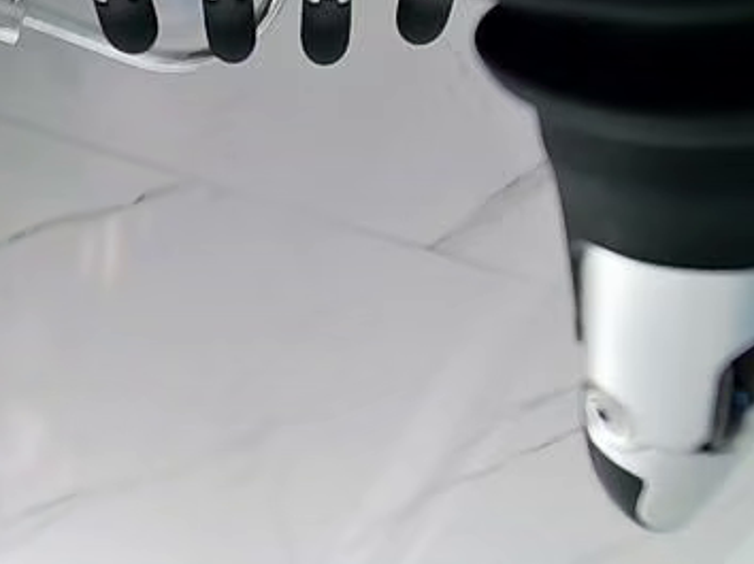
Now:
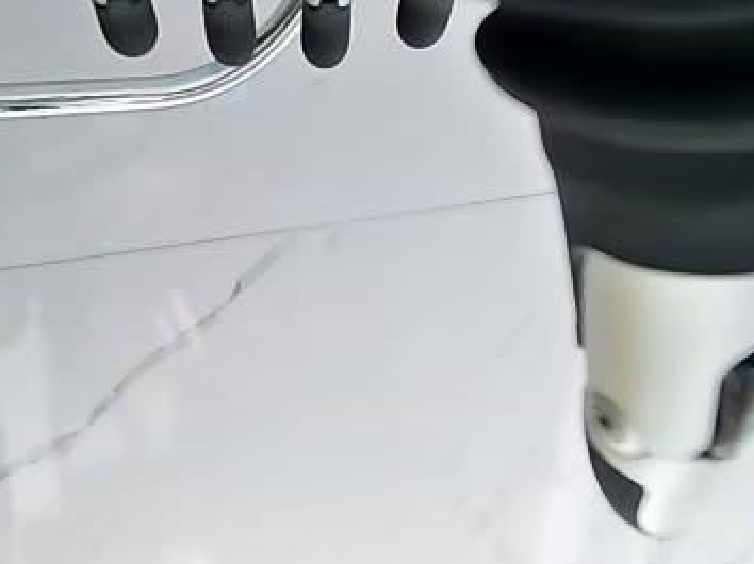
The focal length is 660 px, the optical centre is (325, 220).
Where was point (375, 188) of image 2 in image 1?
[267, 173]
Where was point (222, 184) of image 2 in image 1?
[167, 125]
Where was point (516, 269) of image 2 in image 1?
[344, 271]
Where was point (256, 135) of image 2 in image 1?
[202, 105]
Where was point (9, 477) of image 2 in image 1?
out of view
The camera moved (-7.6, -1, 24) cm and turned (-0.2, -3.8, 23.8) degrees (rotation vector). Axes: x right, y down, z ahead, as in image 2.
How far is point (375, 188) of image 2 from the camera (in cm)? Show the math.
Same point in image 1: (267, 173)
Lens distortion: small
With the camera's turn undone = (267, 173) rotated by (0.2, 3.8, -23.8) degrees = (295, 189)
Parallax in x = 295 - 375 = -80 px
Pixels from centre = 295 - 325 = -30 px
Depth = (focal length × move right - pixels from centre × move ahead) / parallax = (660 × (-7.6) - (-30) × 24) / (-80) = (-5016 - (-720)) / (-80) = -4296 / (-80) = 53.7 cm
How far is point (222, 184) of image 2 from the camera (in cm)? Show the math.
Same point in image 1: (167, 125)
Lens distortion: small
With the camera's turn undone = (167, 125) rotated by (0.2, 3.8, -23.8) degrees = (187, 186)
Parallax in x = 187 - 222 = -35 px
Pixels from centre = 187 - 325 = -138 px
Depth = (focal length × move right - pixels from centre × move ahead) / parallax = (660 × (-7.6) - (-138) × 24) / (-35) = (-5016 - (-3312)) / (-35) = -1704 / (-35) = 48.7 cm
